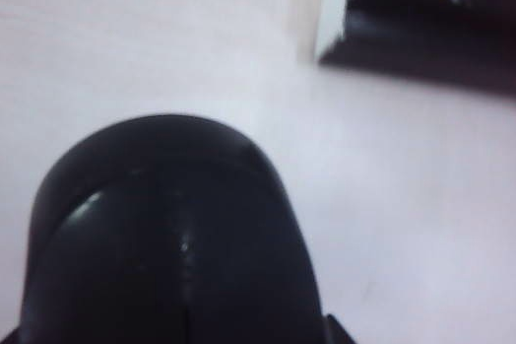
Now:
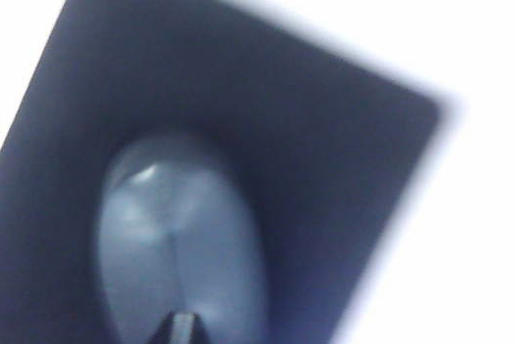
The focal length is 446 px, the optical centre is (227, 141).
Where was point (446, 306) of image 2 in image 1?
out of view
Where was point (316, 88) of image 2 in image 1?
out of view
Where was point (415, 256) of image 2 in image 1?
out of view
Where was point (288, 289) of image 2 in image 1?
out of view
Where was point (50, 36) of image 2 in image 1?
out of view
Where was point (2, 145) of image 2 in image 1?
out of view
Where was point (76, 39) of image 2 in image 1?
out of view
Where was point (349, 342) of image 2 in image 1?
out of view
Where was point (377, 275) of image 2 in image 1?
out of view
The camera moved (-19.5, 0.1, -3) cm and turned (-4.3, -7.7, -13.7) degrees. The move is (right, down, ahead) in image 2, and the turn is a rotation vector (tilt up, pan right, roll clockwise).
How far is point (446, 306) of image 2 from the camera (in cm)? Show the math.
Match in image 1: out of view, so can't triangulate
Depth by eye ≈ 20.3 cm
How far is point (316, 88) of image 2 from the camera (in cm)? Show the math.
Match in image 1: out of view, so can't triangulate
Depth by eye ≈ 19.4 cm
